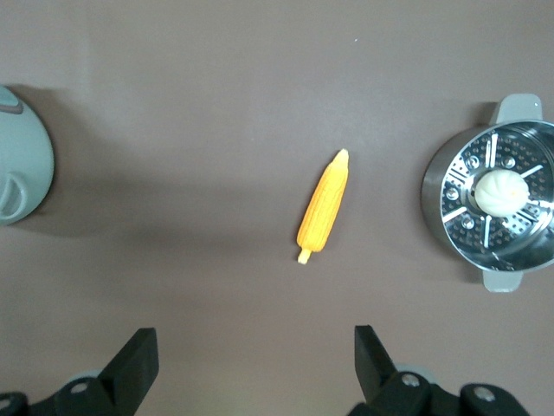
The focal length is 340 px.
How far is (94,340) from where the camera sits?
65.7 centimetres

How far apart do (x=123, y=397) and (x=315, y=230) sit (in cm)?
46.3

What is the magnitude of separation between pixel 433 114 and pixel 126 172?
54.4cm

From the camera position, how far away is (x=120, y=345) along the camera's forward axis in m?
0.655

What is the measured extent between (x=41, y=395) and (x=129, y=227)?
0.413 meters

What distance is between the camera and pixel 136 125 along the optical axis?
58.5 centimetres

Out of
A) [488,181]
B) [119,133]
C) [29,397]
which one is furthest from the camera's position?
[29,397]

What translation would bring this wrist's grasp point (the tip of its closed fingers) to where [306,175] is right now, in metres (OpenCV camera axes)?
(0.060, -0.119, 0.427)

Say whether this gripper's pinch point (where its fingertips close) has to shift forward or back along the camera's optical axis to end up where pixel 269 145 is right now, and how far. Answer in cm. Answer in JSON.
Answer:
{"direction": "forward", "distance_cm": 42.0}

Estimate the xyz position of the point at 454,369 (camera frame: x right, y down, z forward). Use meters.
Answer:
(0.340, 0.309, 0.641)

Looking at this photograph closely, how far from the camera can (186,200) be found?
60.5cm

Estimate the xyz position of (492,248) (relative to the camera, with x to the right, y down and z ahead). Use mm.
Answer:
(382, 70, 595)

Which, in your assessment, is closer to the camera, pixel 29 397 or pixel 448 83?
pixel 448 83

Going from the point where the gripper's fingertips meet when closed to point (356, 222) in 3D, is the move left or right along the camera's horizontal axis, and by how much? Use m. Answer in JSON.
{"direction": "right", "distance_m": 0.149}

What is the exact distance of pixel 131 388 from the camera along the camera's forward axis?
0.123 m

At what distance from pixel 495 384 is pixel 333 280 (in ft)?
1.250

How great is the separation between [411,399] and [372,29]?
1.908 feet

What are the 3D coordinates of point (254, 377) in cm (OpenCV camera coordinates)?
(-4.9, 33.1, 65.7)

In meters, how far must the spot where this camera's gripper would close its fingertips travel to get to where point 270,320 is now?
0.497

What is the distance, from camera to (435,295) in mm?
618

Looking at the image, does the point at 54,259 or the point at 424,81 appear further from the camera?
the point at 54,259

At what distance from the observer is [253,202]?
1.973 ft

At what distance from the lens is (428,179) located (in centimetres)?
56.4

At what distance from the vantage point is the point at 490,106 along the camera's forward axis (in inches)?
21.98

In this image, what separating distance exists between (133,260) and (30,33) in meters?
0.426

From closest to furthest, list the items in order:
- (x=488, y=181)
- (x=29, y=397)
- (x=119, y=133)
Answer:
(x=488, y=181) → (x=119, y=133) → (x=29, y=397)

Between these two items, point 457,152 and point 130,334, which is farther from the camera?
point 130,334
